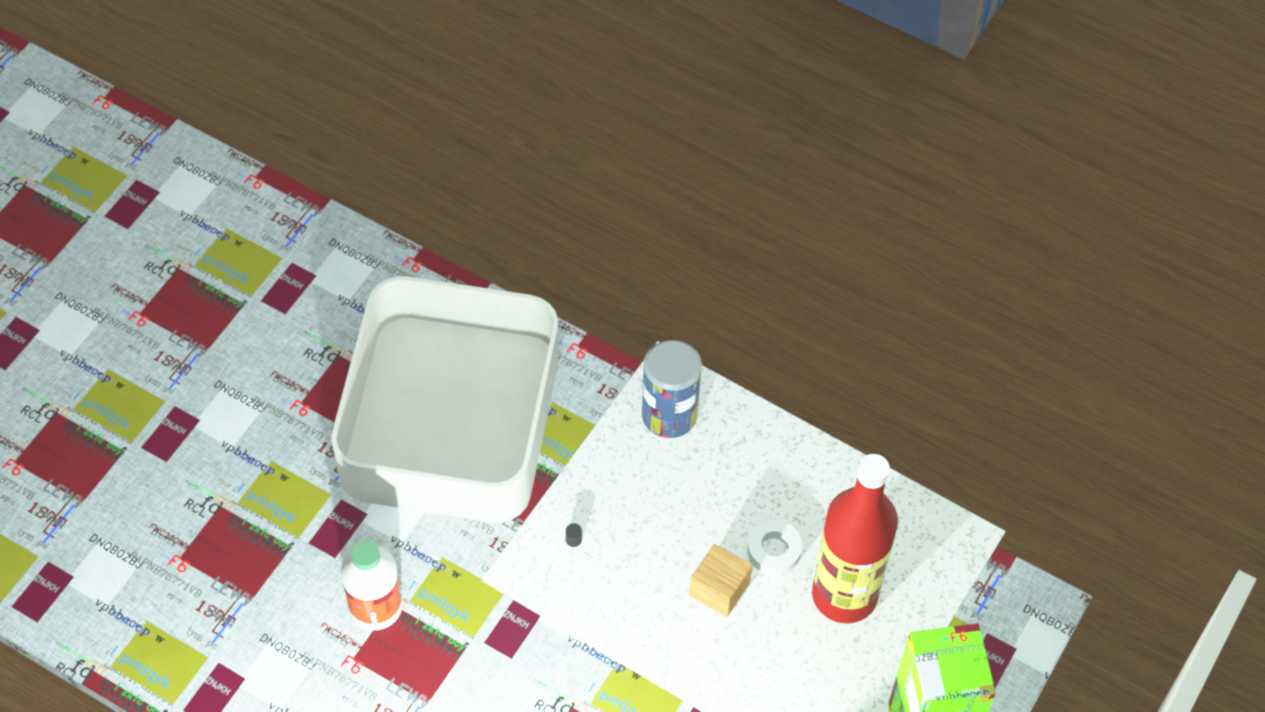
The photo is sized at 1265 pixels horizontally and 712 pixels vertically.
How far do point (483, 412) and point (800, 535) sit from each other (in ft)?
1.311

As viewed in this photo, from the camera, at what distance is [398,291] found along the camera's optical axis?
105.09 inches

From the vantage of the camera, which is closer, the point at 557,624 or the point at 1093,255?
the point at 557,624

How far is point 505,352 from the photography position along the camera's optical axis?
269.9 centimetres

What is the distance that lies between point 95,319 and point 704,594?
81.7 centimetres

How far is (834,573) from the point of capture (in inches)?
95.80

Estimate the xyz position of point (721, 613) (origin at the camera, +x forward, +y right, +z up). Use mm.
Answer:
(2526, 100, -289)

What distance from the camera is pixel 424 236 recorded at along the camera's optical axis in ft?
12.599

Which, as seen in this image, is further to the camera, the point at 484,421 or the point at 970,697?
the point at 484,421

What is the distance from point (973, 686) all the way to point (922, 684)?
0.052 metres

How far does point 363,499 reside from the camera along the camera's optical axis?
2589 mm

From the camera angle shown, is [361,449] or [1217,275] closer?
[361,449]

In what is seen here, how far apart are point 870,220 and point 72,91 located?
150.0 centimetres

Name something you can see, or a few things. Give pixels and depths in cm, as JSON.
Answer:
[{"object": "cap", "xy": [574, 535], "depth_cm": 255.1}, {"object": "bin", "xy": [447, 399], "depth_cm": 266.4}]

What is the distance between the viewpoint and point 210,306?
272.8cm

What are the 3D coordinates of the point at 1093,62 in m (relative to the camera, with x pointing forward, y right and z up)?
(4.060, 0.831, 0.528)

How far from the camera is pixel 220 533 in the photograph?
257.2cm

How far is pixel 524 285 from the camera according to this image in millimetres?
3793
